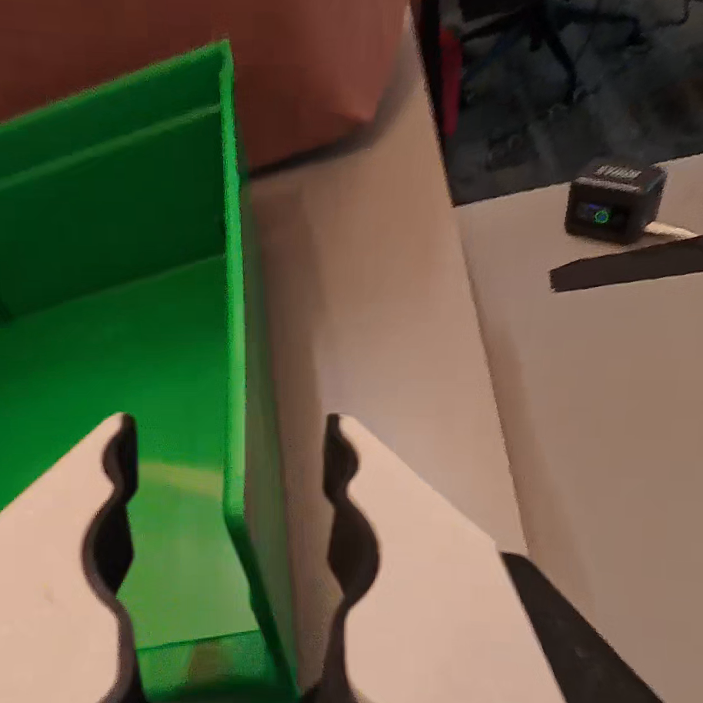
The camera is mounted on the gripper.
Point (302, 45) lies at roughly 0.388 metres from the camera.
Of point (318, 454) and point (701, 97), the more distant from the viewpoint is point (701, 97).
The distance between the lens and point (290, 327) is 0.324 metres.
Point (282, 451) is at a depth of 0.262 metres.
The range from the camera to point (179, 388) is 0.299 metres.
Point (503, 57) has a depth from the camera of 2.833 metres.
